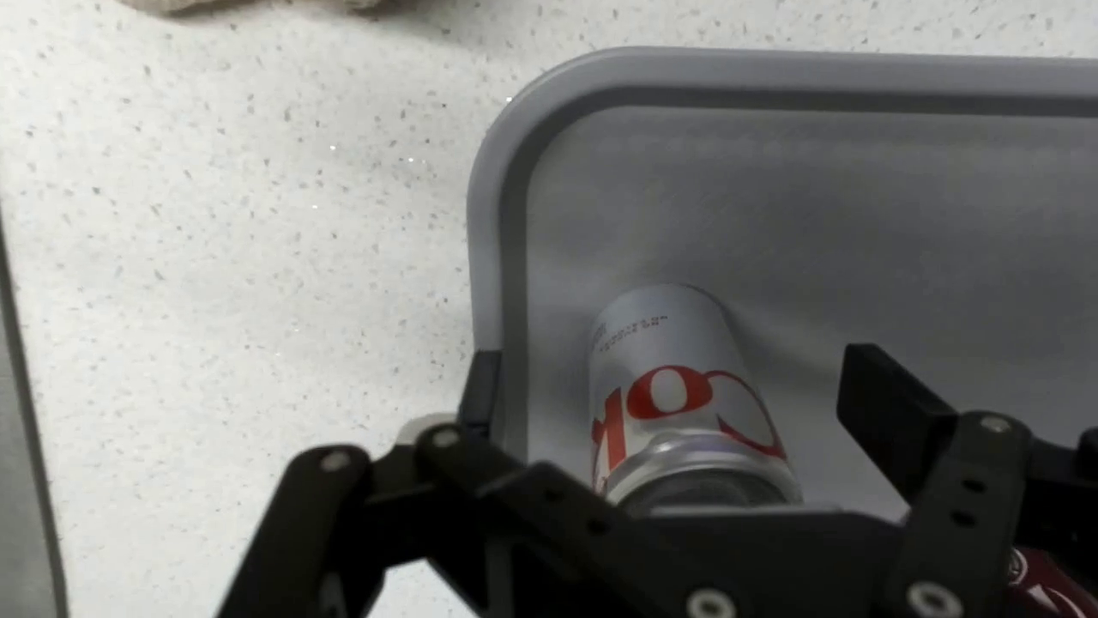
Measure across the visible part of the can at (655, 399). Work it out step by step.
Physical span: about 5.2 cm
Opposite edges: (589, 405), (757, 391)
Span in the image = sqrt((757 - 589)^2 + (405 - 391)^2) = 169 px
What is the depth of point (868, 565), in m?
0.084
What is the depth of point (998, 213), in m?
0.228
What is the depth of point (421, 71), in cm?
21.2
